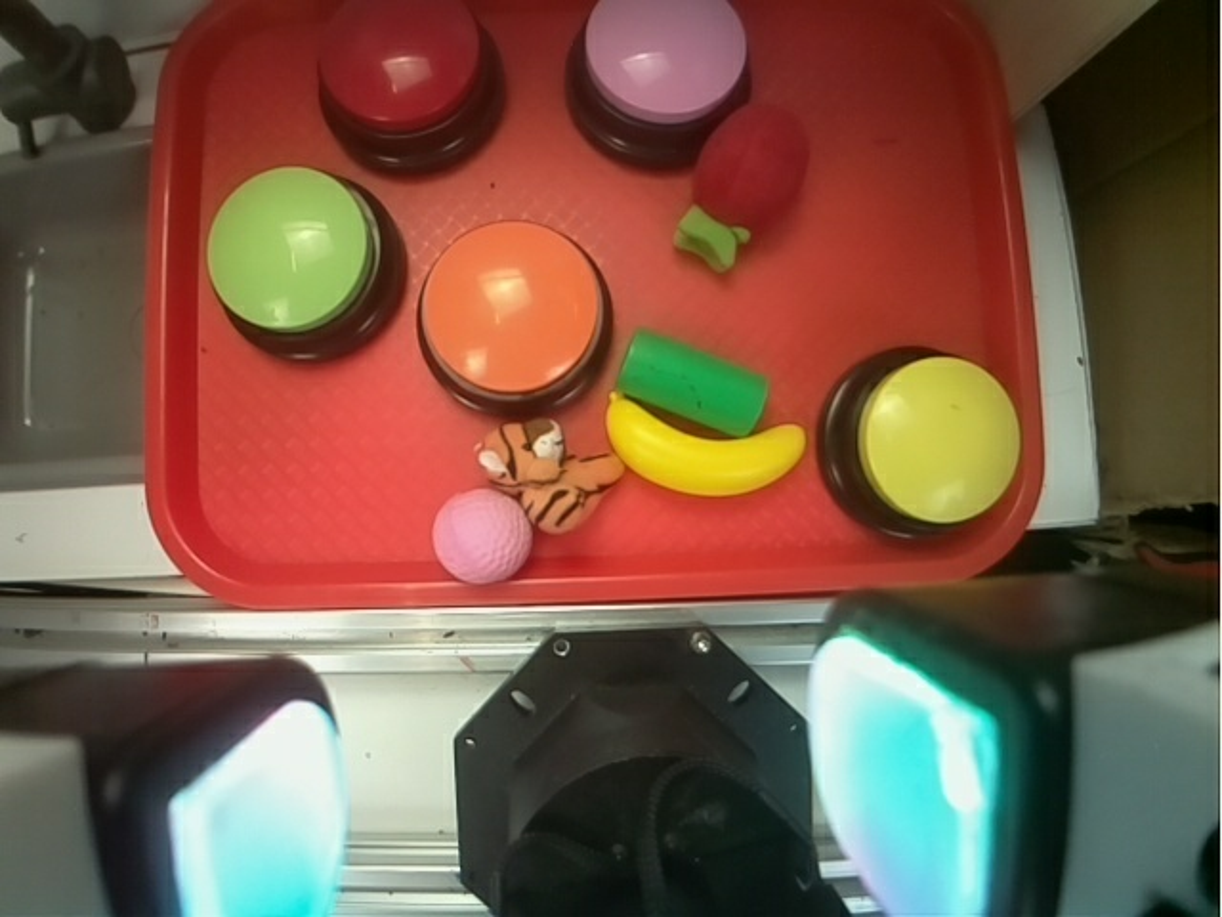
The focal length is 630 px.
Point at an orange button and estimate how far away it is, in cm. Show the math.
Location: (512, 312)
Endpoints: (419, 316), (608, 316)
Size in the image = 608 − 419 = 189 px
Real size ≈ 7.9 cm
Distance from the camera = focal length × real size ÷ size in the image = 630 × 7.9 ÷ 189 = 26.3 cm
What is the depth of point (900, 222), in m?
0.299
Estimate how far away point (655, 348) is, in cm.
26.5
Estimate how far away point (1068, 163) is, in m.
0.315
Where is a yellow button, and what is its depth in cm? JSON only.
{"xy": [934, 440], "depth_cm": 25.9}
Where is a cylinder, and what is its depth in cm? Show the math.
Location: (692, 379)
Endpoints: (626, 359), (763, 412)
Size in the image = √((763 − 626)² + (412 − 359)²) = 147 px
Real size ≈ 6.3 cm
Distance from the camera = focal length × real size ÷ size in the image = 630 × 6.3 ÷ 147 = 27.0 cm
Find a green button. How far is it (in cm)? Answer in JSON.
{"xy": [296, 255], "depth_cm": 26.1}
